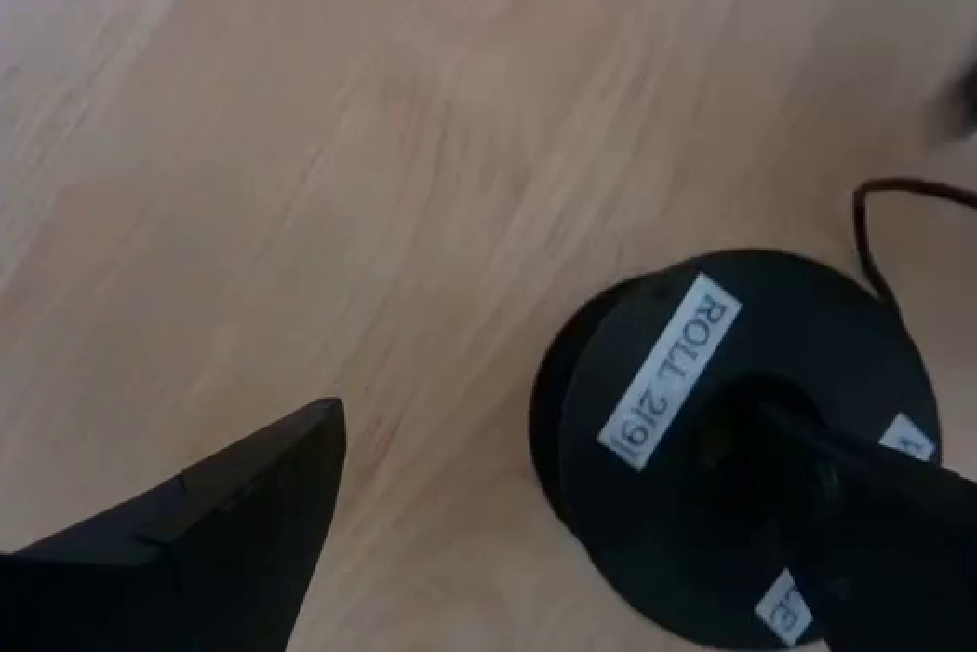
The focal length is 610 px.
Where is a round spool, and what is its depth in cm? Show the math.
Position in the image: (657, 509)
Edges: (603, 573), (847, 278)
Span in pixels = √((847 − 603)² + (573 − 278)²) = 383 px
Actual span ≈ 6.6 cm
Depth = focal length × actual span / span in pixels = 610 × 6.6 / 383 = 10.5 cm
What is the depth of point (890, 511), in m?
0.071
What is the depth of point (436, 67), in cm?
13.3
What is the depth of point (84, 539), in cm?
5.9
